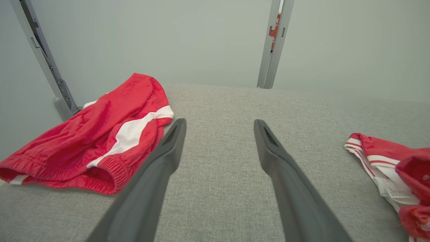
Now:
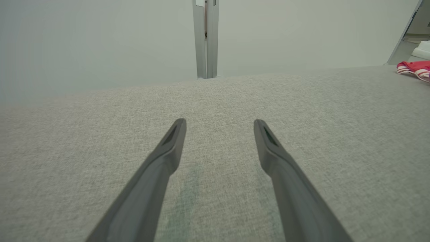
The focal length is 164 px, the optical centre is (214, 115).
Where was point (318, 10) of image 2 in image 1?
[374, 46]
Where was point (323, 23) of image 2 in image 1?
[377, 57]
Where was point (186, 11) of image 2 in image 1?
[260, 37]
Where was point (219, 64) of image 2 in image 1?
[276, 78]
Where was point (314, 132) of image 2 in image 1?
[328, 125]
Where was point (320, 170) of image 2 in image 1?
[324, 137]
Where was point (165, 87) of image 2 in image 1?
[245, 89]
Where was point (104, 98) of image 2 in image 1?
[216, 89]
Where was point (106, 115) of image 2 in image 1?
[221, 97]
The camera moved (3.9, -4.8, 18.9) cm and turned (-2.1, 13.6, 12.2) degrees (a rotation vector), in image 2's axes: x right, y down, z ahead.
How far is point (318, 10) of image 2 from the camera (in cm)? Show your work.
Same point in image 1: (374, 46)
Lens distortion: too large to triangulate
Depth by eye ≈ 58.2 cm
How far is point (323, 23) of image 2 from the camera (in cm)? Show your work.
Same point in image 1: (377, 57)
Lens distortion: too large to triangulate
Depth by eye ≈ 61.4 cm
